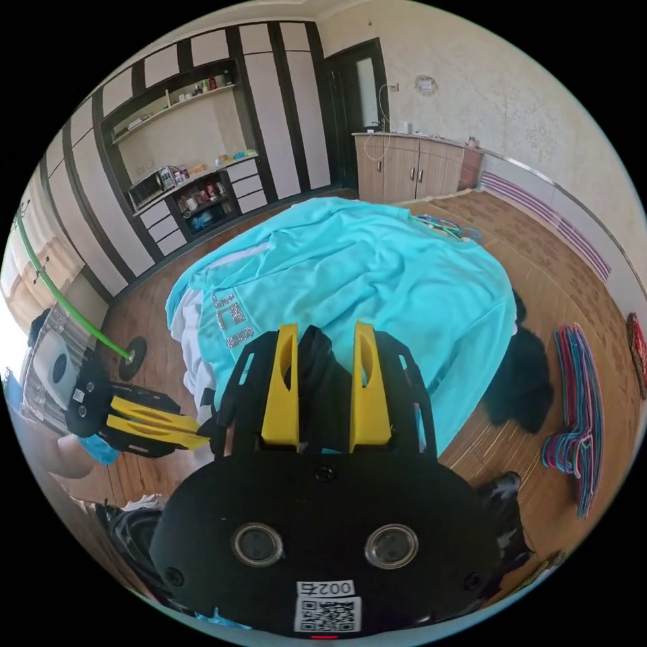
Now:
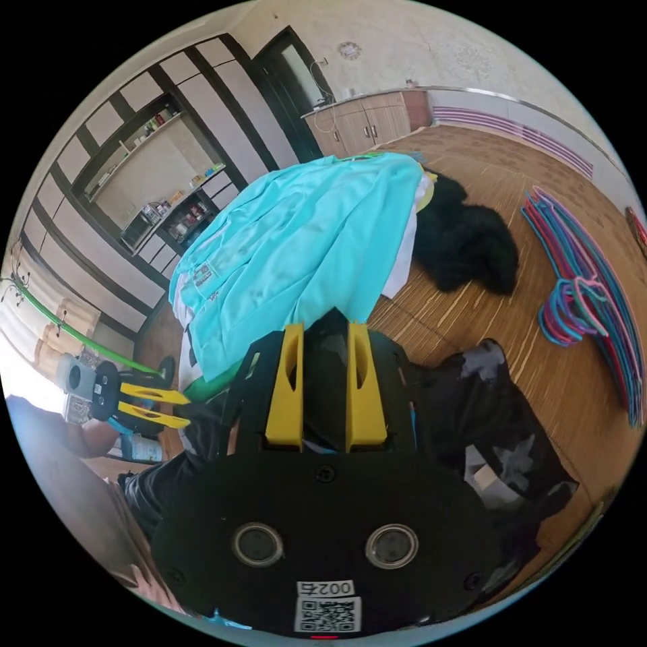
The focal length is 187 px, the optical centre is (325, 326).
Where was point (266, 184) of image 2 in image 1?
[328, 213]
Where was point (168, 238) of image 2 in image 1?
[174, 209]
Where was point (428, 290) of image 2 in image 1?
[483, 420]
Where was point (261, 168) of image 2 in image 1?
[292, 171]
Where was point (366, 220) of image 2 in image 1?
[478, 361]
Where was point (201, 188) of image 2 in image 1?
[226, 169]
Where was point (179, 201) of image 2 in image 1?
[199, 175]
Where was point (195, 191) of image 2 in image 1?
[219, 170]
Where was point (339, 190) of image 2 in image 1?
[446, 292]
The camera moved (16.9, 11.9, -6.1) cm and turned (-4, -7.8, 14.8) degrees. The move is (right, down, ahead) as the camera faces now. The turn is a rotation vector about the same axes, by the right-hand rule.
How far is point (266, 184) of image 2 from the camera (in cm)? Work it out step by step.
Match in image 1: (328, 213)
Lens distortion: too large to triangulate
Depth ~ 46.8 cm
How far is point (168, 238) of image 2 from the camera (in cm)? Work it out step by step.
Match in image 1: (174, 209)
Lens distortion: too large to triangulate
Depth ~ 187.7 cm
